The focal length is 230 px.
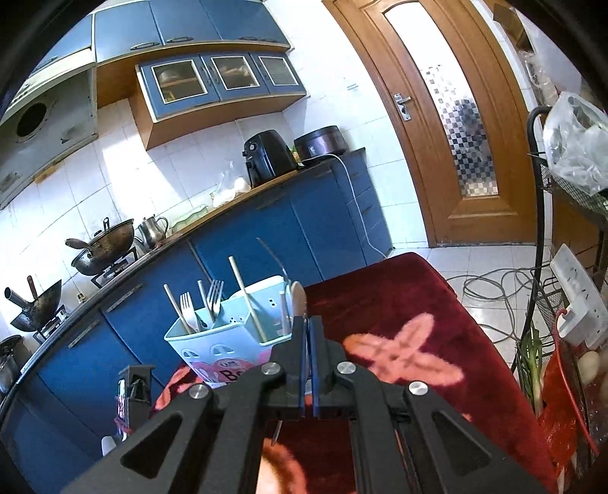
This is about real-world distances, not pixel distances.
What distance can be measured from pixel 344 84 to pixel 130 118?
4.354ft

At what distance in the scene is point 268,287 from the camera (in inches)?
10.98

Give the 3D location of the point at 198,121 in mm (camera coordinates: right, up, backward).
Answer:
(-577, 778, -1002)

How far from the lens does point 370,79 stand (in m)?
1.05

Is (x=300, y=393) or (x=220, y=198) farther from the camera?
(x=220, y=198)

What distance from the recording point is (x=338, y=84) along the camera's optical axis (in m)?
1.19

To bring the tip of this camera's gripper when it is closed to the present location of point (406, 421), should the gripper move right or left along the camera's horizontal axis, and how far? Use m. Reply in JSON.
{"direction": "right", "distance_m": 0.034}

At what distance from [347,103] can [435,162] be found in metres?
0.68

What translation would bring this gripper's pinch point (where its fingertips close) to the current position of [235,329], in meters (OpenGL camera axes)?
(-0.074, -0.032, -0.102)

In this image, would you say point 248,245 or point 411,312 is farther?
point 248,245

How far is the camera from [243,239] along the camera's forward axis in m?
0.84

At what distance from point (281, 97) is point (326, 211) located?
0.86 meters

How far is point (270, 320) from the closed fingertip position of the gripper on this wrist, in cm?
17.8

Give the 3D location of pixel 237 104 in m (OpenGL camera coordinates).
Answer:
(-0.377, 0.891, -1.042)

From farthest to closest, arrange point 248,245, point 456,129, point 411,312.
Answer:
point 456,129, point 248,245, point 411,312

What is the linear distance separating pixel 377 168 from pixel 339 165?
0.35 m

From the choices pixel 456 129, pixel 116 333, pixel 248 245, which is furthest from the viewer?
pixel 456 129

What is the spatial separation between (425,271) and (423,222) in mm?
1191

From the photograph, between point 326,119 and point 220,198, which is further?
point 326,119

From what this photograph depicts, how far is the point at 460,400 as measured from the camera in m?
0.16

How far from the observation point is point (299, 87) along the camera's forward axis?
1.28 m

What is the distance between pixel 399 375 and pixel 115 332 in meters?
0.75

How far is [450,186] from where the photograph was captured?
3.793 feet

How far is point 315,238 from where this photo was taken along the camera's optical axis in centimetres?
109.8

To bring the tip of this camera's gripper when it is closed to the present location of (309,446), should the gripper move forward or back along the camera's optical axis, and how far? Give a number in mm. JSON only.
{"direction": "forward", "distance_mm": 64}

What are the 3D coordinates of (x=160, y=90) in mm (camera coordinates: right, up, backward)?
(-672, 804, -697)

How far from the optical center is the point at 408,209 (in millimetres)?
1435
